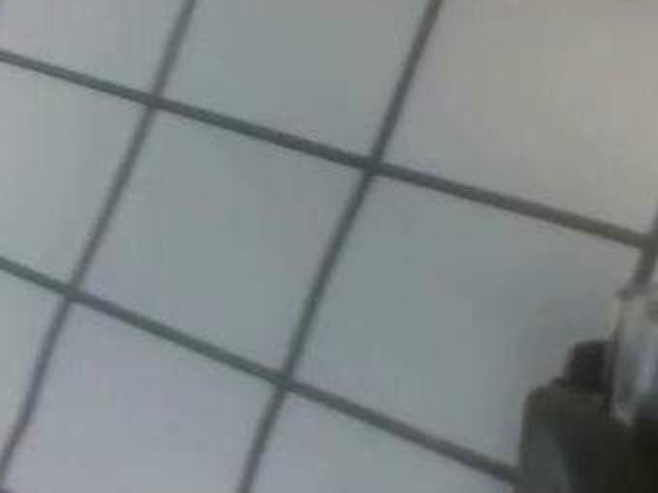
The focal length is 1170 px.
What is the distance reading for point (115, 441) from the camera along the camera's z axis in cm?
21.2

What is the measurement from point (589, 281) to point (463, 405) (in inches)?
1.08

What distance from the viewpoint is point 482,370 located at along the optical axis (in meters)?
0.190

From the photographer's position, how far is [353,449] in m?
0.195

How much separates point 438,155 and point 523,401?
0.043 meters

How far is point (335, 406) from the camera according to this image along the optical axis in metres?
0.198

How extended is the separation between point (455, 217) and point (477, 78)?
0.024 m

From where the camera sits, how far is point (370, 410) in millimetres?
195

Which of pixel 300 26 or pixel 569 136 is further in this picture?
pixel 300 26

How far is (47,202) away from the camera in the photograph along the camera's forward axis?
0.230 m

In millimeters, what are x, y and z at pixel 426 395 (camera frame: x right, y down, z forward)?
(16, 24, 193)

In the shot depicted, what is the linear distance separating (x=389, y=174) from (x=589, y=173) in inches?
1.29

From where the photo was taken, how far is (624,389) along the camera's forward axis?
4.37 inches

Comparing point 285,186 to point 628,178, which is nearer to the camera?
point 628,178

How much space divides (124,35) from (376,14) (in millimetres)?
53

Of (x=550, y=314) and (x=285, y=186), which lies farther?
(x=285, y=186)

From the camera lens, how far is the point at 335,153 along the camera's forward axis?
0.680 feet

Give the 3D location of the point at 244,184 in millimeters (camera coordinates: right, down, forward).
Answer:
(-15, -11, 213)

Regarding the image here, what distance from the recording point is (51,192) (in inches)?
9.04

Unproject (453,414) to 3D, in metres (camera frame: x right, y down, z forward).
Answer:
(0.020, 0.027, 0.190)

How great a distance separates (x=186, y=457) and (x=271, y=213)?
1.81 inches
